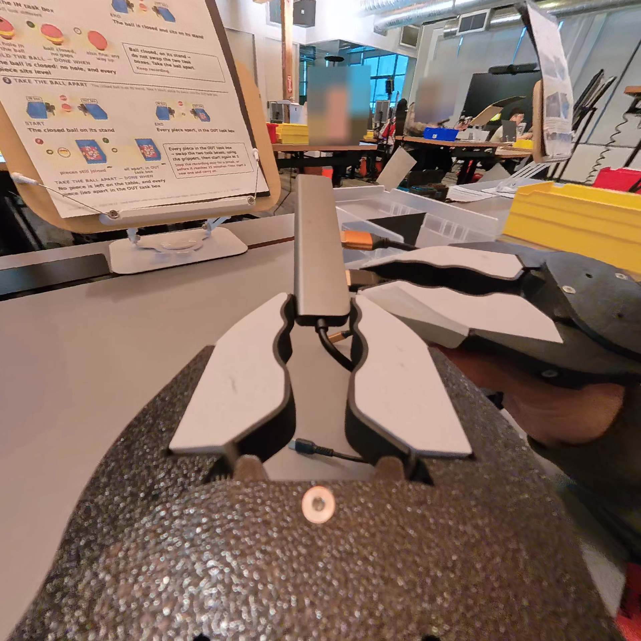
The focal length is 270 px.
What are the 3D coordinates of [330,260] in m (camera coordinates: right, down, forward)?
(0.005, -0.034, 0.152)

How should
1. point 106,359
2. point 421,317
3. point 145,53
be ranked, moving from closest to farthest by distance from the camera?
point 421,317 < point 106,359 < point 145,53

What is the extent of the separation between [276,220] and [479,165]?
4664 millimetres

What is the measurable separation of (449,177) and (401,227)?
5390mm

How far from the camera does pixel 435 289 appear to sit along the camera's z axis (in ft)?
0.442

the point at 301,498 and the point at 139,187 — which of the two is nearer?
the point at 301,498

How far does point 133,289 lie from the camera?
1.310 ft

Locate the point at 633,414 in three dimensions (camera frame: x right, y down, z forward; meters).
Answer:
(0.162, 0.049, 0.139)

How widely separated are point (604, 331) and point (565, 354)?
0.024 m

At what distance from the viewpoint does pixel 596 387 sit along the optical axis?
13.6 centimetres

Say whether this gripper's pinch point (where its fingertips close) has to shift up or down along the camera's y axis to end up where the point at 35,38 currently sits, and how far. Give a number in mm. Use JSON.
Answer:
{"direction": "up", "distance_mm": 307}

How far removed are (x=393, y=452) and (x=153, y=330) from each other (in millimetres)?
343

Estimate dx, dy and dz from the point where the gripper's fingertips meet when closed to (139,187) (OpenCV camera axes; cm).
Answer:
(-24.1, -16.7, 21.5)

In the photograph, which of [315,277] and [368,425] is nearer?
[368,425]

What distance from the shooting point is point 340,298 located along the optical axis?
0.446ft

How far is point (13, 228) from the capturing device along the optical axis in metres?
0.604

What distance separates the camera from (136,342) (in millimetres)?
310

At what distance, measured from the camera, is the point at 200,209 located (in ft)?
1.293

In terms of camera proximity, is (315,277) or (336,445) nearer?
(315,277)

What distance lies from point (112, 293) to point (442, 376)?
1.500 feet

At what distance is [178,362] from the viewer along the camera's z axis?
287mm

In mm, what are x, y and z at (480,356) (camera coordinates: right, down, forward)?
(83, 19, 140)

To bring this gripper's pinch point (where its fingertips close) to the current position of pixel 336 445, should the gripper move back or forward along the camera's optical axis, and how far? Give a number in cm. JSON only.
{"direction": "forward", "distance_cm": 7.9}

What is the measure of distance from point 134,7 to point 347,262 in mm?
438

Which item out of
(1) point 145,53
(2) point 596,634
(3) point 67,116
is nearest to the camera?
(2) point 596,634

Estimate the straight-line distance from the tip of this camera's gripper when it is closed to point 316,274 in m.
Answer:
0.014

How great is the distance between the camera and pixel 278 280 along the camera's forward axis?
1.447 feet
